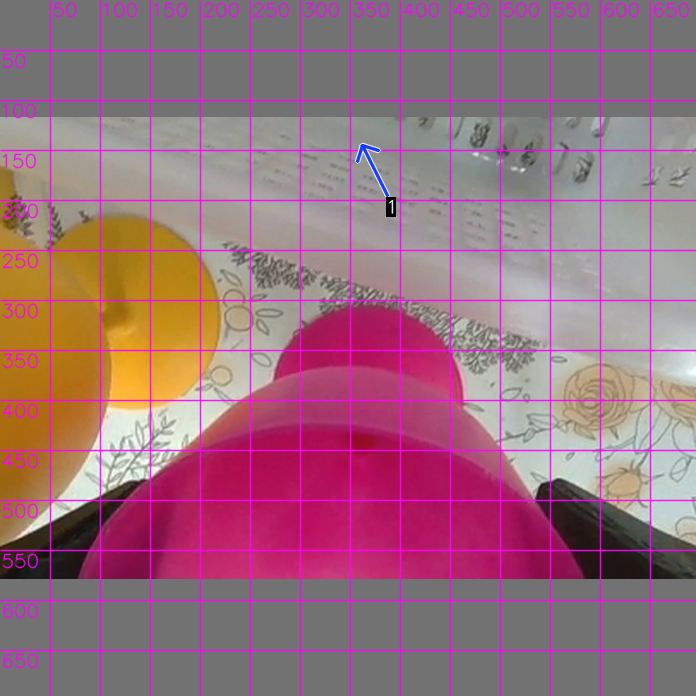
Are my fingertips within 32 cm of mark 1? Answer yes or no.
Yes
